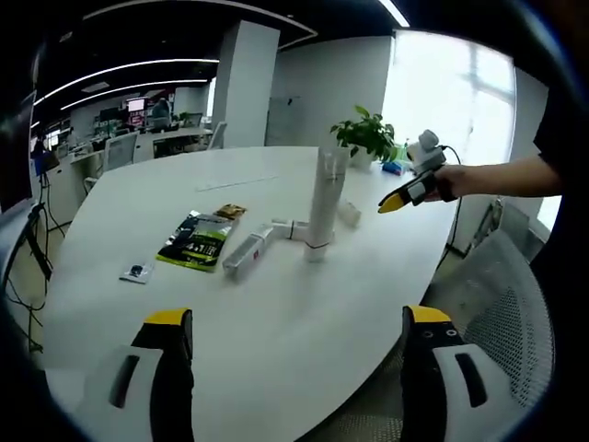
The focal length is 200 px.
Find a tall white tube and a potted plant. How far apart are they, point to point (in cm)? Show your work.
Tall white tube: pixel (332, 158), depth ≈ 24.2 cm
Potted plant: pixel (369, 137), depth ≈ 93.2 cm
Gap across the image ≈ 50.0 cm
Depth gap = 93.2 - 24.2 = 69.0 cm
Distance = sqrt(gap across the image^2 + depth gap^2) = sqrt(50.0^2 + 69.0^2) = 85.2 cm
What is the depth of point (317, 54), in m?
2.43
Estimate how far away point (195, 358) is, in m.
0.15
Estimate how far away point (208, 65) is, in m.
4.06
